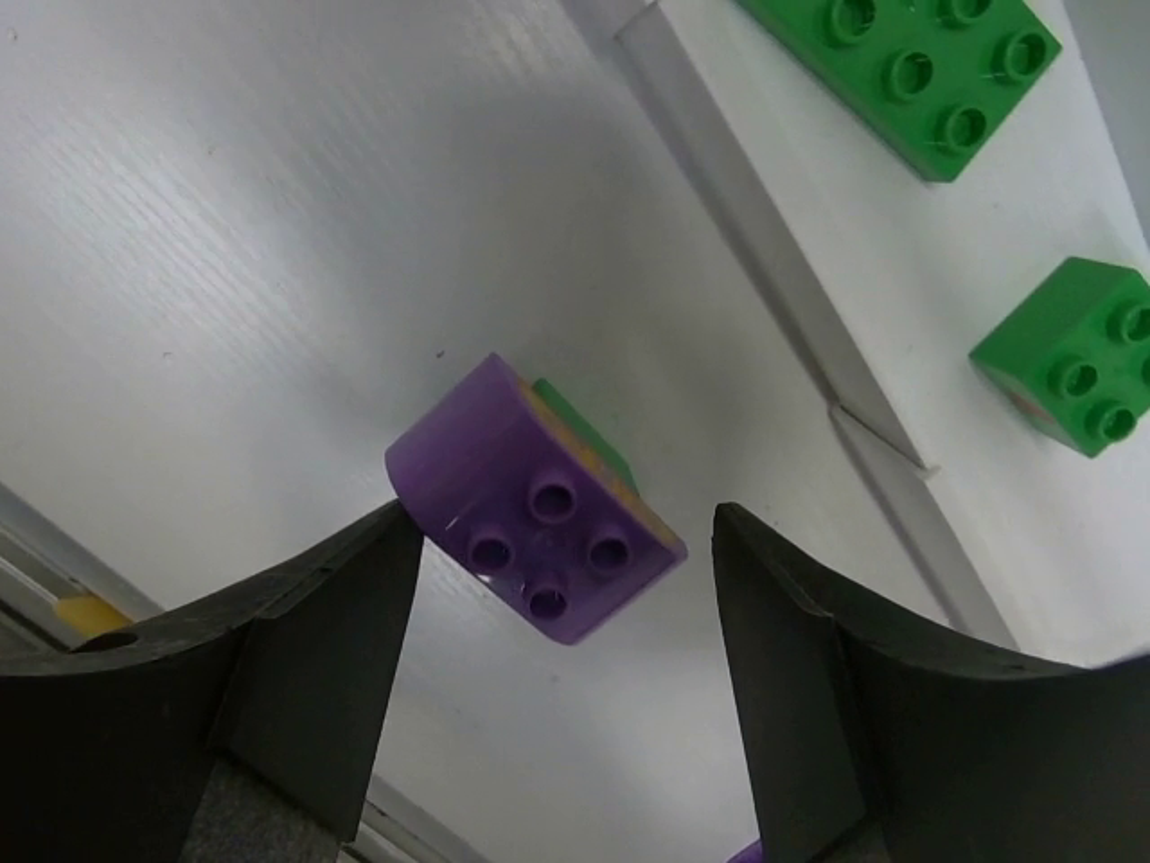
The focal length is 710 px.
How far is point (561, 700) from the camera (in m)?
0.203
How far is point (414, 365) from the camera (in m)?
0.161
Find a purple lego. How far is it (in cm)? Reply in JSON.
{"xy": [493, 475], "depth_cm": 13.2}
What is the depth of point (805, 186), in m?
0.152
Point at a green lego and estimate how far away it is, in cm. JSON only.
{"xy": [931, 71], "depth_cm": 13.3}
